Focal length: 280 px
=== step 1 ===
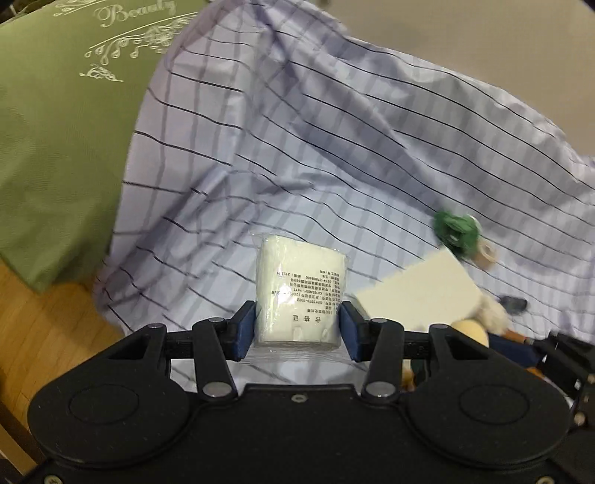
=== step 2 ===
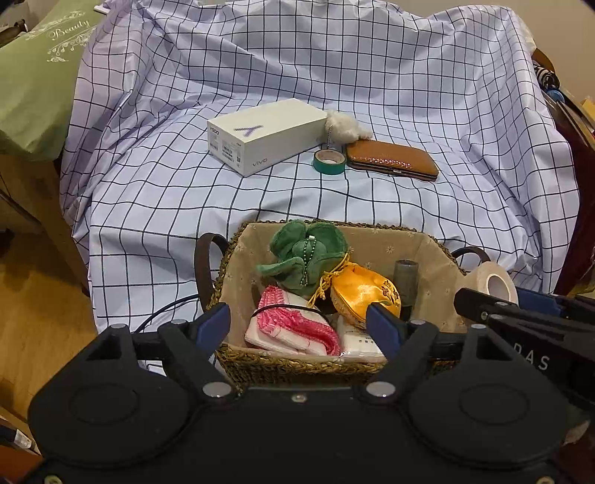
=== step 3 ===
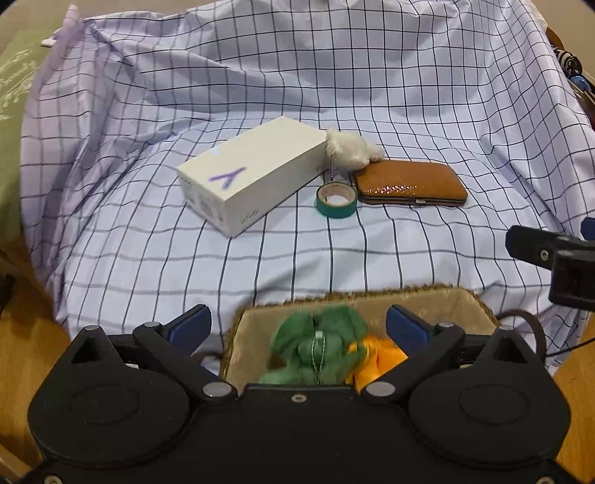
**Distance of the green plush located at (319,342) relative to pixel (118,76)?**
0.552 meters.

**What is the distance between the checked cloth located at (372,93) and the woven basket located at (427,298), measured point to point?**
0.409 meters.

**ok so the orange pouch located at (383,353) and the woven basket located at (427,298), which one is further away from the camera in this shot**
The woven basket.

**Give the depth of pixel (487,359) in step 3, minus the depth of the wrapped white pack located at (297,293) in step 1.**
-0.072 meters.

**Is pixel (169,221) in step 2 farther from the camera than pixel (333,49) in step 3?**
No.

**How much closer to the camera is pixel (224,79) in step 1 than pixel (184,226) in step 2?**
0.050 meters.

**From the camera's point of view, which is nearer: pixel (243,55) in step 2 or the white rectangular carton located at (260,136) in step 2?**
The white rectangular carton located at (260,136) in step 2.

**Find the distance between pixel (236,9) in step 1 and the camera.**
0.288 meters.

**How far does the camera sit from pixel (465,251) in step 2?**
0.260 meters.

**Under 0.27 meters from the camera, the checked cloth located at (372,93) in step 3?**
No.

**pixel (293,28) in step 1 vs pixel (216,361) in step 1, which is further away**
Pixel (293,28) in step 1.

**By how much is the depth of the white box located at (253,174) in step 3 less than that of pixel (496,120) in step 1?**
0.059 meters.

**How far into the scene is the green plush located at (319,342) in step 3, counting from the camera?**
0.196 meters.

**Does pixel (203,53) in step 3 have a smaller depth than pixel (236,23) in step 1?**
No.

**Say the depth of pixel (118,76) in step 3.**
0.367 meters.

